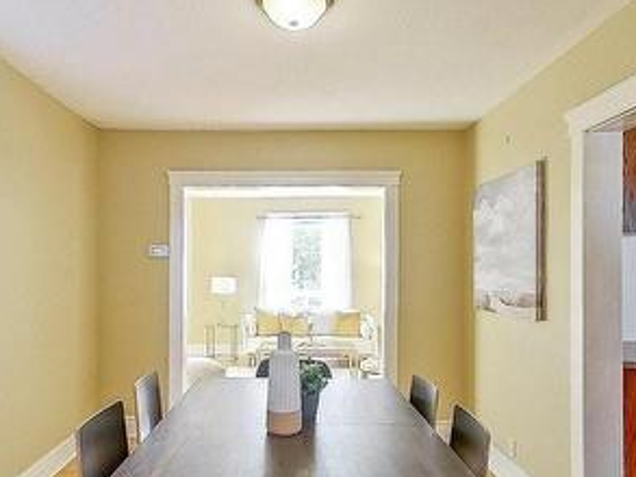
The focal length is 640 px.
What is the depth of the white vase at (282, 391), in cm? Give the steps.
Edges: (284, 333), (284, 437)
True span ≈ 32.6 cm
Apparent span = 437 - 333 = 104 px
Depth = focal length * true span / apparent span = 640 * 32.6 / 104 = 200.6 cm
